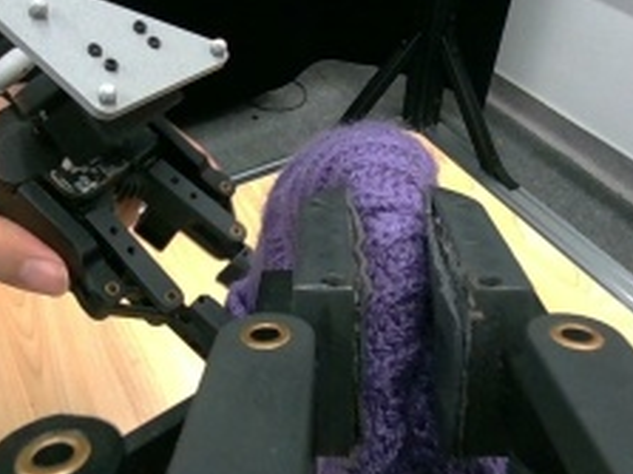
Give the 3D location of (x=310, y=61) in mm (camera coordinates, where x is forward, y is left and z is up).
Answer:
(1826, 16, 530)

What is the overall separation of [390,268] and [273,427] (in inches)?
1.68

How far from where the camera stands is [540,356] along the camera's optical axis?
66 mm

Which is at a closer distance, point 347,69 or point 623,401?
point 623,401

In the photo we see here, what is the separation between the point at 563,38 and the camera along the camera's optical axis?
155.6 cm

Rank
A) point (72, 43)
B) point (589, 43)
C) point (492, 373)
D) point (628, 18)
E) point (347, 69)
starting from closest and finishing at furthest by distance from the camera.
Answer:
point (492, 373)
point (72, 43)
point (628, 18)
point (589, 43)
point (347, 69)

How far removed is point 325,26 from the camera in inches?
69.84

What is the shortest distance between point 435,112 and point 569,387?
1.70m

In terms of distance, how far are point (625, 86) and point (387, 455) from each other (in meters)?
1.61

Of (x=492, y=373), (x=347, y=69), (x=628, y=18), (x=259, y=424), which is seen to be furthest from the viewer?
(x=347, y=69)

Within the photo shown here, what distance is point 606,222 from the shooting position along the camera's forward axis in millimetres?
1482

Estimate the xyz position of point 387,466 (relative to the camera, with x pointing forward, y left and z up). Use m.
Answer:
(0.092, -0.010, -0.033)

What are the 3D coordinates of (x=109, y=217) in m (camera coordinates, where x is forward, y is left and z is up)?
(0.235, 0.078, 0.008)

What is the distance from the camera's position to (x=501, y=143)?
171.9 centimetres

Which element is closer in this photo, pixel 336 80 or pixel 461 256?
pixel 461 256

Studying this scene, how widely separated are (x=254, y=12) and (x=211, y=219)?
148.7 centimetres

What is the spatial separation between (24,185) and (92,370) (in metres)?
0.33

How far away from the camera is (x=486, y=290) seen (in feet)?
0.25

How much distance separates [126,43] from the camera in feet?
0.65

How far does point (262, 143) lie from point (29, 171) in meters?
1.51

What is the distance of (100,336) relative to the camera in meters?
0.53

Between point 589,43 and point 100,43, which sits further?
point 589,43

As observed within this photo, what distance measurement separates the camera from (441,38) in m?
1.49
